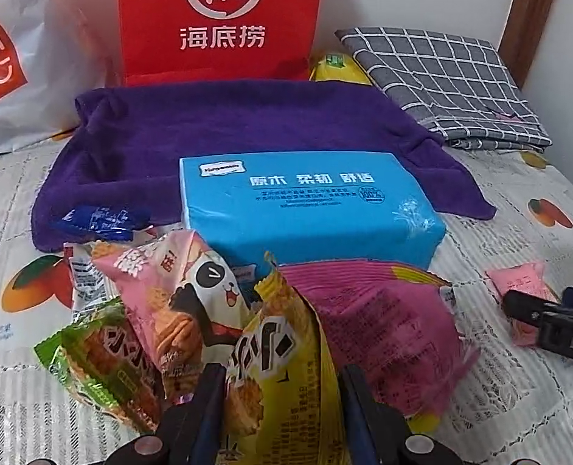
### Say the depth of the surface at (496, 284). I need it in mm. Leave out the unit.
255

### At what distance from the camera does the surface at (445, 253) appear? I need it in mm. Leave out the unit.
281

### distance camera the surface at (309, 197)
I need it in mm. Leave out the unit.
209

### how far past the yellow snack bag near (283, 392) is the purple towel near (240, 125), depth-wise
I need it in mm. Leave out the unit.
305

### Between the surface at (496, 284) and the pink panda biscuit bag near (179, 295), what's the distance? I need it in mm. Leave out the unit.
237

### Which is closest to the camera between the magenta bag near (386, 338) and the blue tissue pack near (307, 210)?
magenta bag

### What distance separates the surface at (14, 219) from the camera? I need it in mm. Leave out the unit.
254

